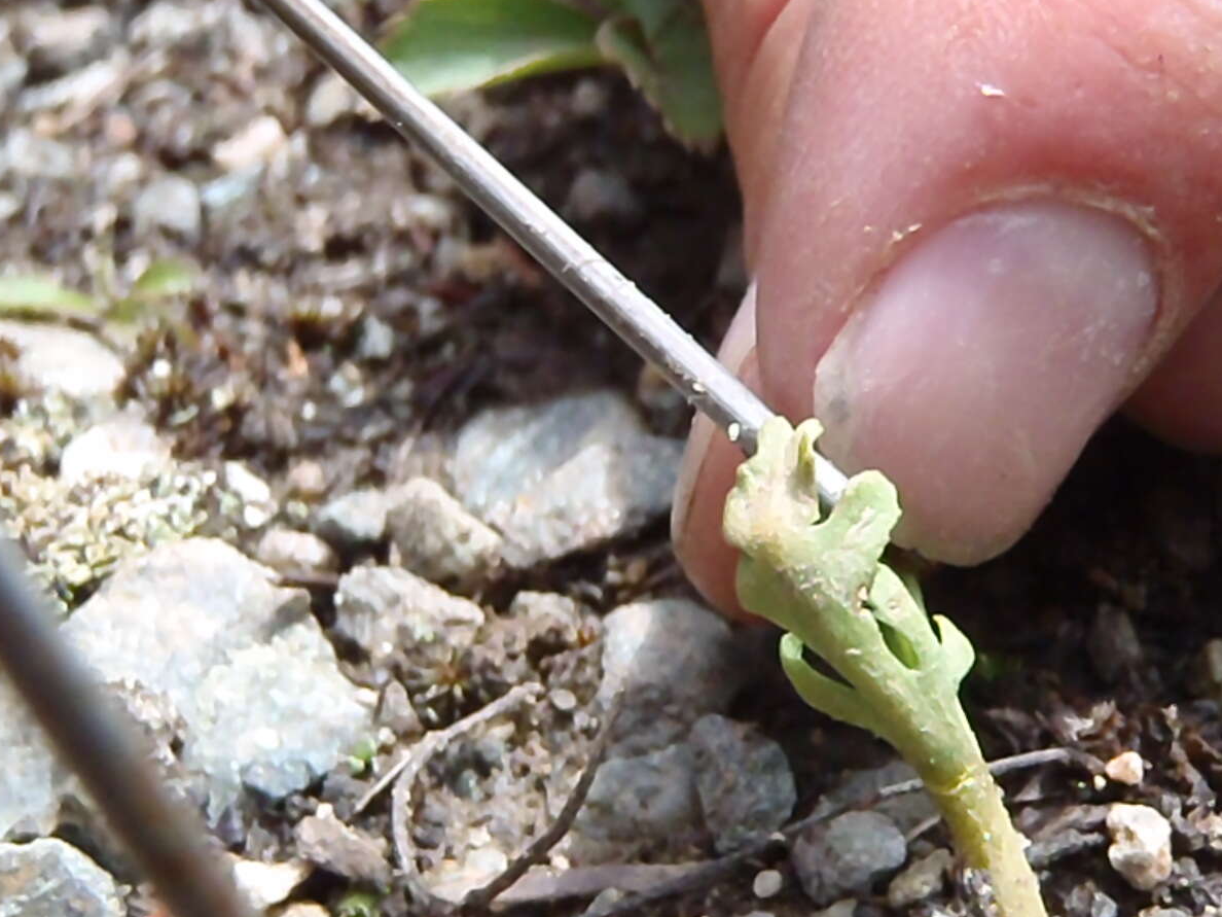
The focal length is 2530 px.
(1) between the gray rock at [193, 675] and the green seedling at [926, 724] which is further from camera
Solution: gray rock
(2) what is distance of the small green leaf at [488, 38] to the camera
I need it in cm. Leave out the unit.
Solution: 15.1
